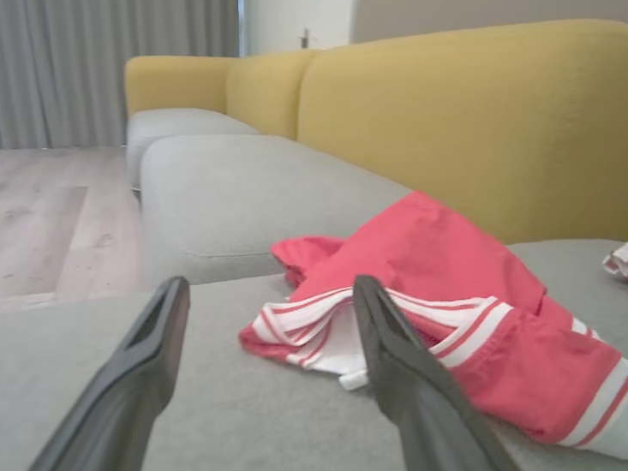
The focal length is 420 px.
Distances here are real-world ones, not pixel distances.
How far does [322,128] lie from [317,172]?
567 millimetres

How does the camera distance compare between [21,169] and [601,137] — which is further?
[21,169]

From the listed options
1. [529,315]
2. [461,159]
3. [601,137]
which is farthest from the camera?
[461,159]

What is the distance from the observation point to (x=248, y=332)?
286 millimetres

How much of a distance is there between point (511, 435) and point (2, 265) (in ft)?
4.69

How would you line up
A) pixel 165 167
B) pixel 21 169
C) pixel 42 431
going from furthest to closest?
pixel 21 169 → pixel 165 167 → pixel 42 431

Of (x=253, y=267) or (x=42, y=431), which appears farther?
(x=253, y=267)

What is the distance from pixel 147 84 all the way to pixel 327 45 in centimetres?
117.6

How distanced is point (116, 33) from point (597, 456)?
3.63 meters

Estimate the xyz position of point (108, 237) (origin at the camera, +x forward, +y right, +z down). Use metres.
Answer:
(1.444, -0.743, 0.006)

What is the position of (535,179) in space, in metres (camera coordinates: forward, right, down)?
(0.734, 0.365, -0.092)

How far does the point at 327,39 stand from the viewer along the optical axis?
2.02 m

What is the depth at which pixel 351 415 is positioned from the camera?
24.0cm

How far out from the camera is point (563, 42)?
2.298 ft

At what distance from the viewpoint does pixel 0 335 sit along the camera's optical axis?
29.8cm

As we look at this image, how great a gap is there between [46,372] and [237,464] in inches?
5.99

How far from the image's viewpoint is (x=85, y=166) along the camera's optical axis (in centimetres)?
252.1

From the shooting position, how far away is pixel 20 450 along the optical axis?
19.7cm

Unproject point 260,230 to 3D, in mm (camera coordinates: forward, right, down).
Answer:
(622, -80, -7)

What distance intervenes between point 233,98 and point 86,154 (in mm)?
1217

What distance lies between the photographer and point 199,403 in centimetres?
23.9

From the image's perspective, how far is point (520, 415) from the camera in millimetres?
224

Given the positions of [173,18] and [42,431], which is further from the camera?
[173,18]
